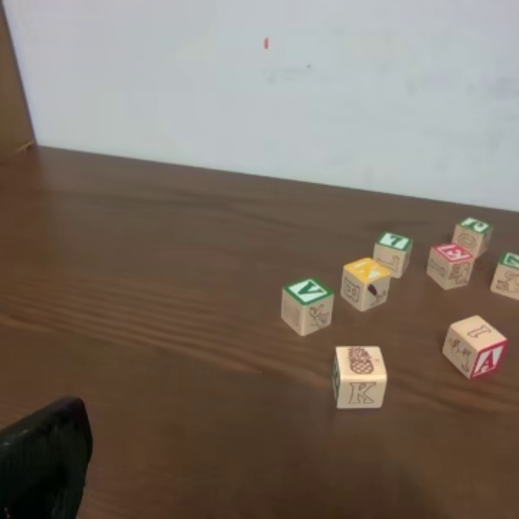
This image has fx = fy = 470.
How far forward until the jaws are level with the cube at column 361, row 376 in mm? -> 161 millimeters.
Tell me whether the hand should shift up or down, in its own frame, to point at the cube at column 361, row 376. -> It's down in the gripper's frame.
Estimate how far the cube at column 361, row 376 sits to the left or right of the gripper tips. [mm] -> 32 millimeters right, more or less.
